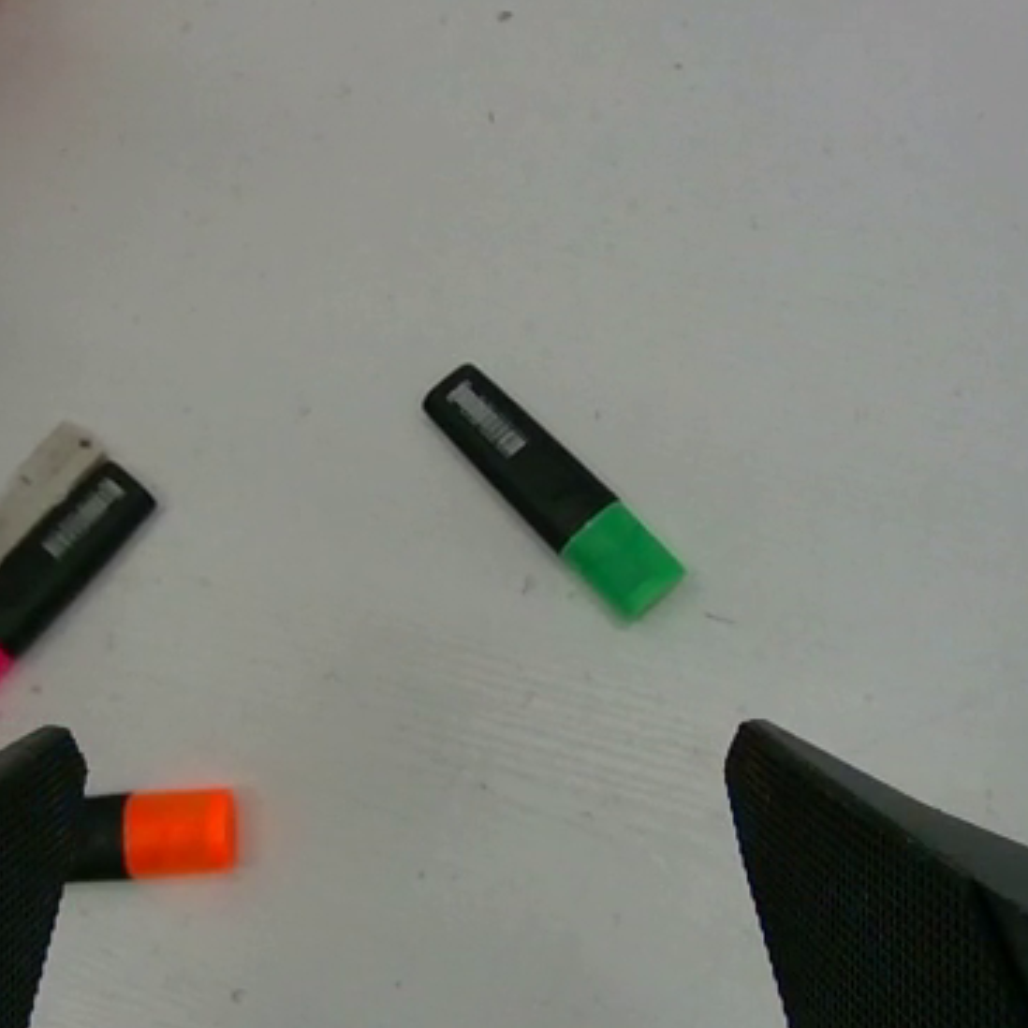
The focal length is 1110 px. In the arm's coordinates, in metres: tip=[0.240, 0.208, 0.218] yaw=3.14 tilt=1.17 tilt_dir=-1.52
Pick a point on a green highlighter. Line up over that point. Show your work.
Green highlighter: at (560, 495)
Spot straight below the gripper: (490, 844)
Error right in the image ≈ 0.025 m
Error up in the image ≈ 0.110 m
Image right, in the arm's axes = (cos(yaw), sin(yaw)) = (cos(3.14), sin(3.14)) = (-1.000, 0.002)
Image up, in the arm's axes = (-sin(yaw), cos(yaw)) = (-0.002, -1.000)
Move = error right · image right + error up · image up = 0.025 · (-1.000, 0.002) + 0.110 · (-0.002, -1.000) = (-0.025, -0.110) m
Target = tip + move = (0.240, 0.208) + (-0.025, -0.110) = (0.215, 0.098) m
Distance to move = √((-0.025)² + (-0.110)²) = 0.113 m
Already lined up (within 0.02 m)? 0.113 ≥ 0.02, so no
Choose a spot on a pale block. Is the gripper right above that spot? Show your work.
Pale block: at (29, 484)
Spot straight below the gripper: (490, 844)
Error right in the image ≈ -0.158 m
Error up in the image ≈ 0.123 m
Image right, in the arm's axes = (cos(yaw), sin(yaw)) = (cos(3.14), sin(3.14)) = (-1.000, 0.002)
Image up, in the arm's axes = (-sin(yaw), cos(yaw)) = (-0.002, -1.000)
Move = error right · image right + error up · image up = -0.158 · (-1.000, 0.002) + 0.123 · (-0.002, -1.000) = (0.158, -0.123) m
Target = tip + move = (0.240, 0.208) + (0.158, -0.123) = (0.398, 0.085) m
Distance to move = √(0.158² + (-0.123)²) = 0.200 m
Lined up (within 0.02 m)? 0.200 ≥ 0.02, so no
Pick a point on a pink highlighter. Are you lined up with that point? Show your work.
Pink highlighter: at (26, 596)
Spot straight below the gripper: (490, 844)
Error right in the image ≈ -0.153 m
Error up in the image ≈ 0.081 m
Image right, in the arm's axes = (cos(yaw), sin(yaw)) = (cos(3.14), sin(3.14)) = (-1.000, 0.002)
Image up, in the arm's axes = (-sin(yaw), cos(yaw)) = (-0.002, -1.000)
Move = error right · image right + error up · image up = -0.153 · (-1.000, 0.002) + 0.081 · (-0.002, -1.000) = (0.153, -0.081) m
Target = tip + move = (0.240, 0.208) + (0.153, -0.081) = (0.393, 0.127) m
Distance to move = √(0.153² + (-0.081)²) = 0.173 m
Lined up (within 0.02 m)? 0.173 ≥ 0.02, so no
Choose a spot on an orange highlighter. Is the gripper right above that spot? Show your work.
Orange highlighter: at (167, 829)
Spot straight below the gripper: (490, 844)
Error right in the image ≈ -0.100 m
Error up in the image ≈ 0.004 m
Image right, in the arm's axes = (cos(yaw), sin(yaw)) = (cos(3.14), sin(3.14)) = (-1.000, 0.002)
Image up, in the arm's axes = (-sin(yaw), cos(yaw)) = (-0.002, -1.000)
Move = error right · image right + error up · image up = -0.100 · (-1.000, 0.002) + 0.004 · (-0.002, -1.000) = (0.100, -0.004) m
Target = tip + move = (0.240, 0.208) + (0.100, -0.004) = (0.340, 0.204) m
Distance to move = √(0.100² + (-0.004)²) = 0.100 m
Lined up (within 0.02 m)? 0.100 ≥ 0.02, so no
